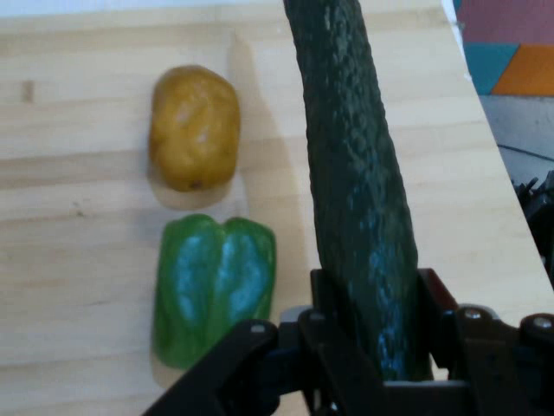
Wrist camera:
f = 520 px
The camera is separated from the green bell pepper by 259 mm.
To fit around the brownish-yellow potato, the fingers should spread 57 mm.
From where the picture was taken, the long dark green cucumber is about 168 mm away.
The wooden cutting board appears at a camera distance of 348 mm.
The green bell pepper at (x=214, y=286) lies at a distance from the long dark green cucumber at (x=356, y=183) of about 117 mm.
